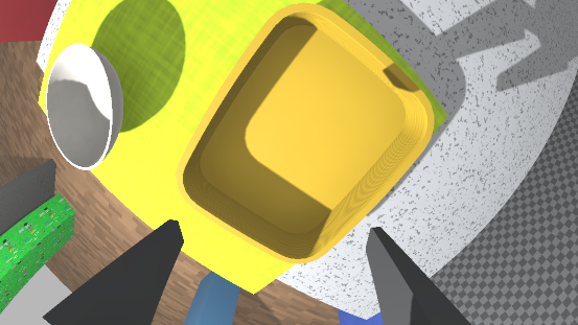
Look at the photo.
1. What's the left-right separation from the fingertips to the bowl at column 84, row 106? Report lengths in centimeters. Format: JSON Use signs: + is right.
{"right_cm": -24.2}
2. To aim at the tray at column 303, row 136, where should the TCP go, across and up or down? Report lengths in centimeters. Format: JSON Use signs: + is right and down.
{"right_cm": 1.9, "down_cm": -2.2}
3. To get the bowl at column 84, row 106 straight ahead of the gripper, up or down in its camera view? Format: JSON
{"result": "up"}
4. Is the gripper going to be short of the tray at column 303, row 136 even after moving 20 cm in the direction it points? Format: JSON
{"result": false}
5. Q: lateral offset of pixel column 209, row 204 from the end effector's fingertips. Report lengths in centimeters. Format: JSON Use signs: + is right.
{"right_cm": -6.5}
